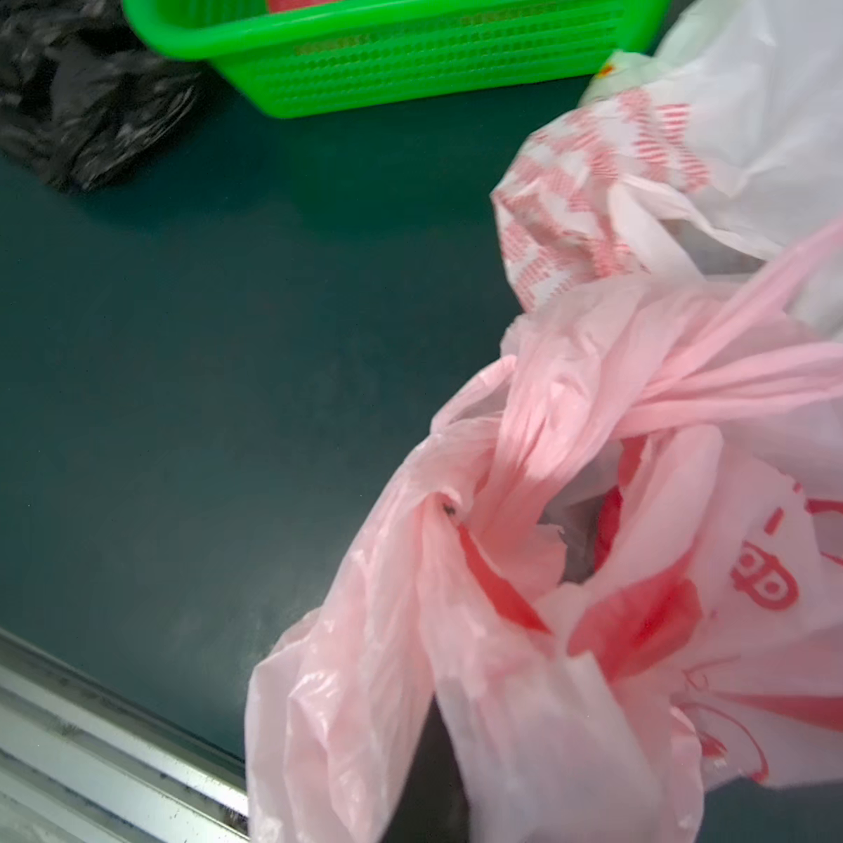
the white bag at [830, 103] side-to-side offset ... 18.3cm to the right
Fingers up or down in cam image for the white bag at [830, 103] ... up
